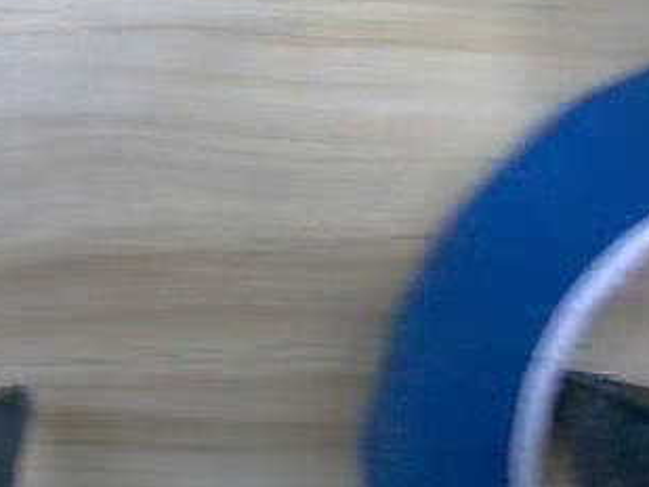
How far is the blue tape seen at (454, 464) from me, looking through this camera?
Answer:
About 10.3 cm.
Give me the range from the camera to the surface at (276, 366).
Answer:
Roughly 11.2 cm from the viewpoint.
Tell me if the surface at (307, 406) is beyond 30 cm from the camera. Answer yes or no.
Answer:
no
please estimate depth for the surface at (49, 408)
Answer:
10.8 cm.
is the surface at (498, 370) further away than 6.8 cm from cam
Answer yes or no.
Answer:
yes
